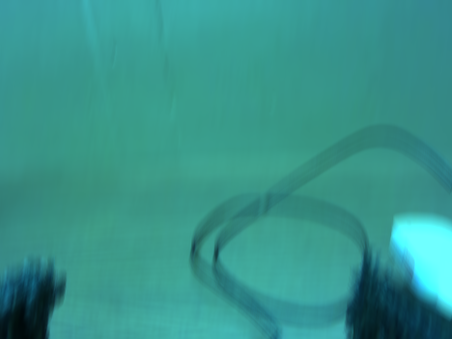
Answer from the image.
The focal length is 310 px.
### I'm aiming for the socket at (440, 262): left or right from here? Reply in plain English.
Relative to the end effector, the socket at (440, 262) falls on the right.

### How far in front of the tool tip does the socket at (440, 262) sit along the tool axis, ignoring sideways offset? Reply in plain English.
The gripper's remaining advance to be level with the socket at (440, 262) is 14.3 cm.

